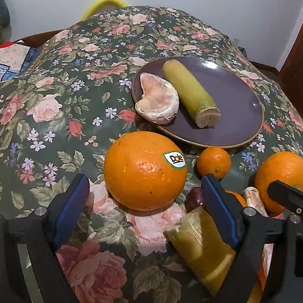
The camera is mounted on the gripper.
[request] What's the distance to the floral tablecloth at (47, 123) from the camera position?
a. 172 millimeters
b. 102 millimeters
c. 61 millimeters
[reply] a. 172 millimeters
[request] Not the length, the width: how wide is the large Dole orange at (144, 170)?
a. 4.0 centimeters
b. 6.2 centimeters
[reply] b. 6.2 centimeters
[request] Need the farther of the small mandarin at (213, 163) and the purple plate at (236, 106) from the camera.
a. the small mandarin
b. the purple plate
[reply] b. the purple plate
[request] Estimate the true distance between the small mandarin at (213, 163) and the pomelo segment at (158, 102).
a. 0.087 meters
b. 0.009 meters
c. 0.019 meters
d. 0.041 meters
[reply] a. 0.087 meters
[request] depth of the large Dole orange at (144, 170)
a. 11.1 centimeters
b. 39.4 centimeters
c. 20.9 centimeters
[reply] a. 11.1 centimeters
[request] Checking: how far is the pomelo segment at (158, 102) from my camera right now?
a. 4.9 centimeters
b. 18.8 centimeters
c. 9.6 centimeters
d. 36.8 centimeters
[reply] b. 18.8 centimeters
